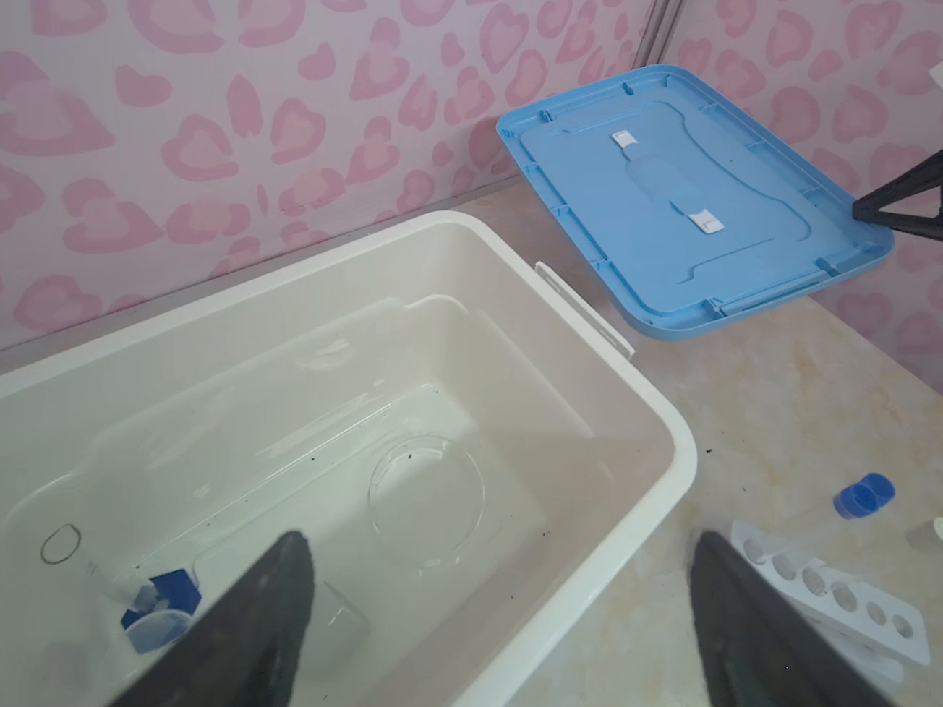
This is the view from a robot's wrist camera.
Q1. How far should I advance the hand so its fingertips are level with the white bin at (207, 431)? In millimeters, please. Number only.
A1. 181

Q2. Sideways, where's the white bin at (207, 431) compared to the fingertips? In millimeters, please.
A2. left by 183

